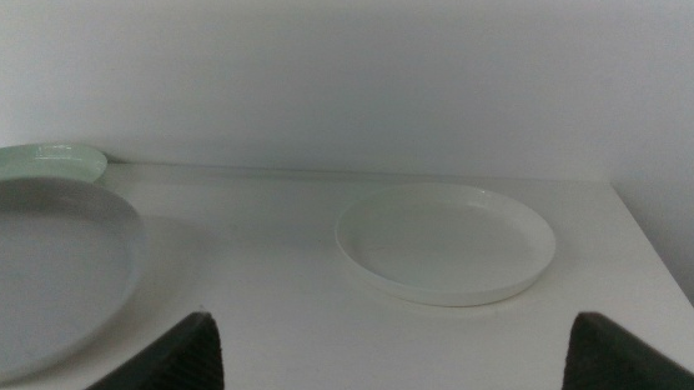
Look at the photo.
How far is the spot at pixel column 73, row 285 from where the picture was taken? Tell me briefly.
Roughly 17.1 inches.
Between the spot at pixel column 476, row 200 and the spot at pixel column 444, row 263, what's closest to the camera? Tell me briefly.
I'd say the spot at pixel column 444, row 263.
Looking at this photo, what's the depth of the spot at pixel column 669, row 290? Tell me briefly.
Looks like 17.2 inches.
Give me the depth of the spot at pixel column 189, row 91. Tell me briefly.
I'd estimate 24.9 inches.
